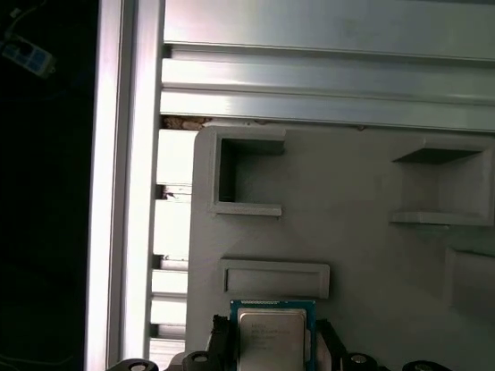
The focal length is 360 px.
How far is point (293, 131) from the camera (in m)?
0.194
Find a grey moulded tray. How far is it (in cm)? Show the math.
Pixel: (246, 279)
Endpoints: (221, 277), (329, 283)
Size in the image = √((329 − 221)² + (283 − 277)²) = 108 px
Actual size ≈ 5.6 cm
Distance = focal length × actual size ÷ size in the image = 360 × 5.6 ÷ 108 = 18.7 cm
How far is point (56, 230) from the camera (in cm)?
104.6
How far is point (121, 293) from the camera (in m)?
0.204
